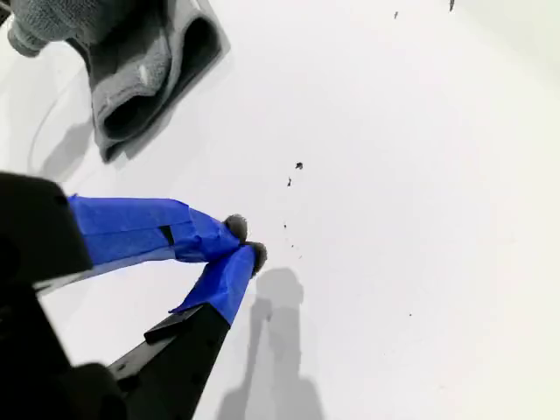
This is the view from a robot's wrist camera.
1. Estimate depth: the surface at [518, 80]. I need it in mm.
Somewhere near 132 millimeters.
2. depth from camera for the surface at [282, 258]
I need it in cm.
Looks like 16.8 centimeters.
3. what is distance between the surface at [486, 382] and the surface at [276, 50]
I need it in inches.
Straight line: 7.0 inches.
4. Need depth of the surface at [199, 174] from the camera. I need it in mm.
That's 216 millimeters.
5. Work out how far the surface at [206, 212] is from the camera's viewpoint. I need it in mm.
Looks like 204 millimeters.
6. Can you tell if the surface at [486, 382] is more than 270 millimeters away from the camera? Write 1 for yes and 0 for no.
0
